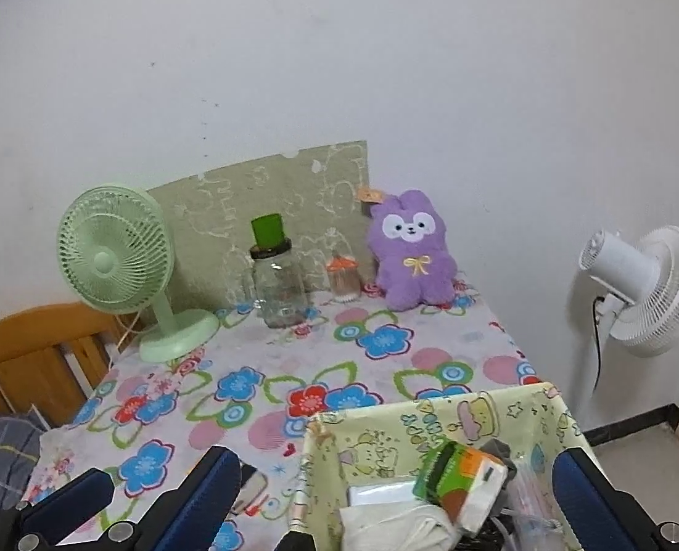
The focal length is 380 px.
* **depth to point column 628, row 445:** 95.4 centimetres
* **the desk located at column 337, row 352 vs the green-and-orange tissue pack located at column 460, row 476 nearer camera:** The green-and-orange tissue pack
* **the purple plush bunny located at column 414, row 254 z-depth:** 62.3 centimetres
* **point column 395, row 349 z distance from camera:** 52.5 centimetres
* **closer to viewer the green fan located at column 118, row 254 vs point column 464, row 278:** The green fan located at column 118, row 254
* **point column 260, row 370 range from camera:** 53.7 centimetres
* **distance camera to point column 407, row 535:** 19.1 centimetres
